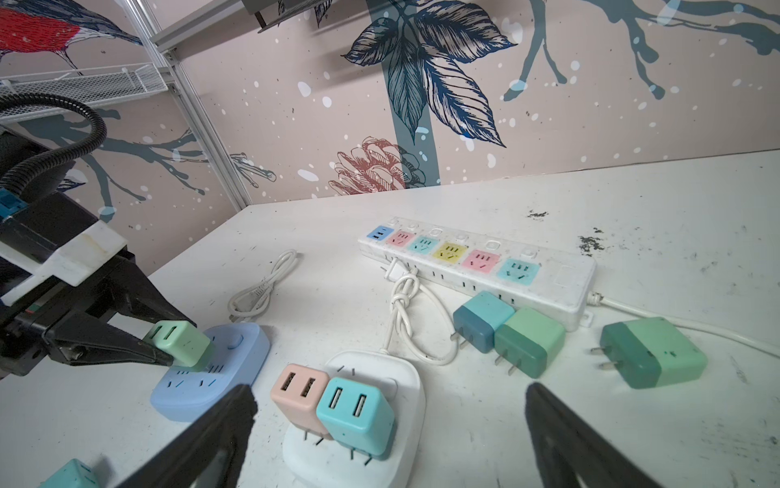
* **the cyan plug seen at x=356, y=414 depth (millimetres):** 166
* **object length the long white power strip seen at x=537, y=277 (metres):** 0.291
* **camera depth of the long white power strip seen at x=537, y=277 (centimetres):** 27.7
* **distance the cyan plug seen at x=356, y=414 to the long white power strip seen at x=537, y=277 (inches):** 8.4
